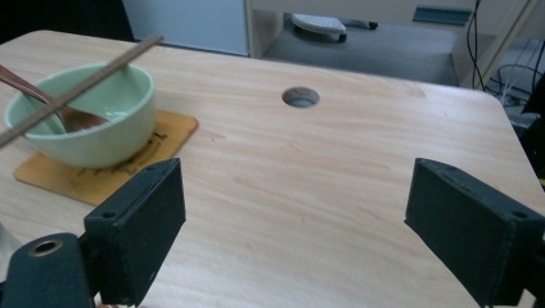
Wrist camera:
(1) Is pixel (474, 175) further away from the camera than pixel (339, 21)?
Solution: No
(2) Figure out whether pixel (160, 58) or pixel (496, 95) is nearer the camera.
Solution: Pixel (160, 58) is closer.
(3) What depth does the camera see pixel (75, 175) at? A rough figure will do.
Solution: About 11in.
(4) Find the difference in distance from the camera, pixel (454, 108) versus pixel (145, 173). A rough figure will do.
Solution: 10in behind.
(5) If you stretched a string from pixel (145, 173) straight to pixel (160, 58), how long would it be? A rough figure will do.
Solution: roughly 17in
